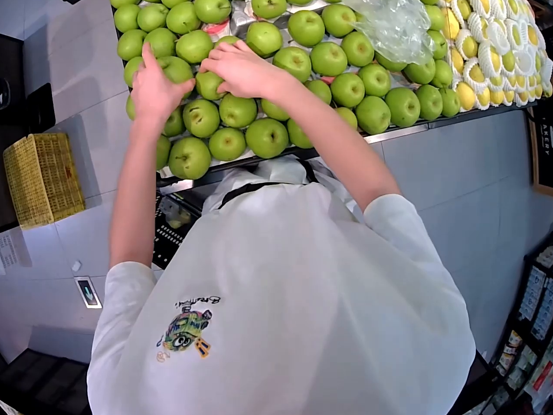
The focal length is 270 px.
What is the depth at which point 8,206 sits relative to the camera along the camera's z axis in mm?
1011

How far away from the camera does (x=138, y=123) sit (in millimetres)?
372

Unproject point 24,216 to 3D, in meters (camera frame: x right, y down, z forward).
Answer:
(-1.562, 0.090, 1.116)

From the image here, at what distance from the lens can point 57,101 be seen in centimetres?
126.4

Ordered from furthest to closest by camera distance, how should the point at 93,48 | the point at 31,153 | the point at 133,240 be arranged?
1. the point at 93,48
2. the point at 31,153
3. the point at 133,240

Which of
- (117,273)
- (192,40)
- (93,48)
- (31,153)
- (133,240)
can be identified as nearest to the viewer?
(117,273)

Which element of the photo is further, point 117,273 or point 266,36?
point 266,36

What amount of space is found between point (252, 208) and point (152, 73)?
27.7 centimetres

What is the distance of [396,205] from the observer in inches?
14.27

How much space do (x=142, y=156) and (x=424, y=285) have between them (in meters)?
0.428

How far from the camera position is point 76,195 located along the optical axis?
4.577ft

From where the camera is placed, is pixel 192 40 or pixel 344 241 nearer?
pixel 344 241

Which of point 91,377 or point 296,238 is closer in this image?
point 91,377

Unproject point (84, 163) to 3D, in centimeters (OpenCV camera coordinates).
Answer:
(-124.5, -28.1, 140.4)

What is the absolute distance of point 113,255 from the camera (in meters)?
0.352

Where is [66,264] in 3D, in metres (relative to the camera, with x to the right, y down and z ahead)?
(-1.600, 0.487, 1.572)

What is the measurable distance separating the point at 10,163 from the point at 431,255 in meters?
2.009

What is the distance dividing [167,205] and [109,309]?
41.93 inches

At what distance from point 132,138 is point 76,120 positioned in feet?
4.924

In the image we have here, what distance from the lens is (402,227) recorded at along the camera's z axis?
0.339 meters

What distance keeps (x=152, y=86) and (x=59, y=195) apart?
4.611 feet

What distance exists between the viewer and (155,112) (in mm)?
372

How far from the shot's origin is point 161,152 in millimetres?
503
